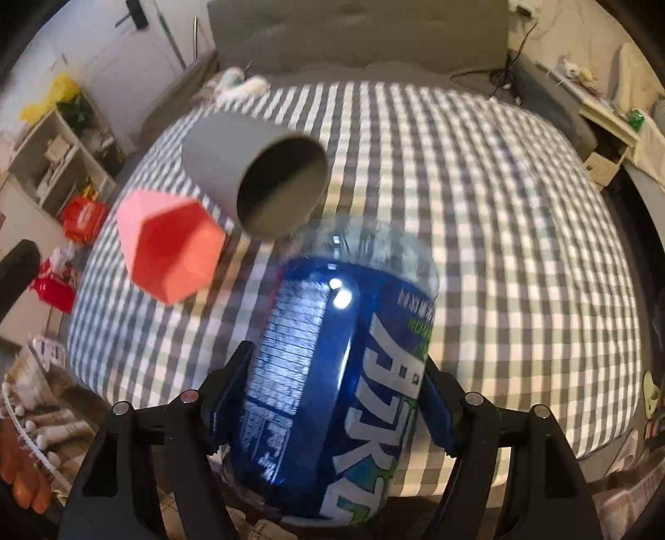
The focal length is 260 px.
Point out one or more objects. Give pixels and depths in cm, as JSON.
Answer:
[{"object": "pink faceted cup", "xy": [171, 245], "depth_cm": 13.1}, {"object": "grey cup", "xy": [254, 175], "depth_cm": 18.0}, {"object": "worktop", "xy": [499, 249], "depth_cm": 14.9}, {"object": "blue label", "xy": [333, 382], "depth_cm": 6.7}]

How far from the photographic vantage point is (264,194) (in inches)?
7.05

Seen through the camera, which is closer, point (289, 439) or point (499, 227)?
point (289, 439)

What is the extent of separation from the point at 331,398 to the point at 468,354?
0.094 m

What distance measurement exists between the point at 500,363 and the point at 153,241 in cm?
21.0

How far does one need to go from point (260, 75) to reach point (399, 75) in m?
0.552

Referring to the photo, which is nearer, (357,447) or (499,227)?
(357,447)

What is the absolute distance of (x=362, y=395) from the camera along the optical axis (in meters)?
0.067

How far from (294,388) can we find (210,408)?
29mm

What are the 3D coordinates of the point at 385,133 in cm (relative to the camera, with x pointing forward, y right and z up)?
(20.7, 4.9, 13.5)

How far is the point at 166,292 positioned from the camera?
0.139 meters

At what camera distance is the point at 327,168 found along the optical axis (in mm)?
157

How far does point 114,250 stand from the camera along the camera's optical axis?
0.197 m

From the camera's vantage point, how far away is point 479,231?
153 millimetres

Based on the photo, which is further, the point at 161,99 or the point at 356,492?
the point at 161,99

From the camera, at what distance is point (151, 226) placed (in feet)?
0.366

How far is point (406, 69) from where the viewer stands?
67.0cm

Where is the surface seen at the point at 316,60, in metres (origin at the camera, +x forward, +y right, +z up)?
(0.711, -0.059, 0.837)
